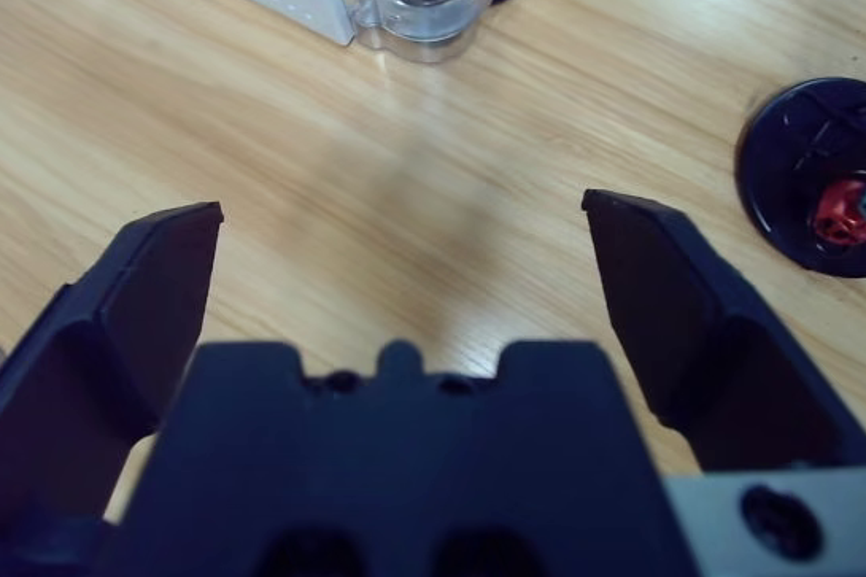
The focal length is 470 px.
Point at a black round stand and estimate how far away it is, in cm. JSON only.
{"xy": [817, 135], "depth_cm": 25.1}
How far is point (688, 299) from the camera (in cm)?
7.9
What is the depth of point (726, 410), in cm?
7.6
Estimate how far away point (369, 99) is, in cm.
28.8
